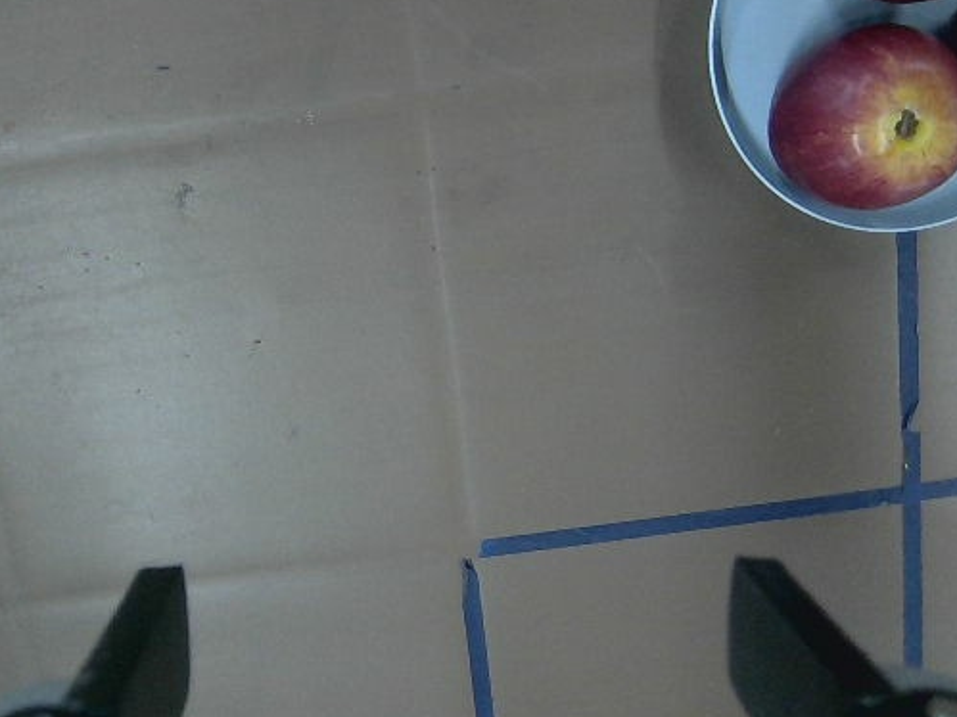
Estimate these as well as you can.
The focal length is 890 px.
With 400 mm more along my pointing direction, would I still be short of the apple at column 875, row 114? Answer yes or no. no
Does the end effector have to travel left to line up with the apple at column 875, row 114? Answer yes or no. no
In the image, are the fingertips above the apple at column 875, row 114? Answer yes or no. no
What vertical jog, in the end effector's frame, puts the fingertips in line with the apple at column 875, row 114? 98 mm up
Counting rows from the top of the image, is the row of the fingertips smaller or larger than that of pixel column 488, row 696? smaller
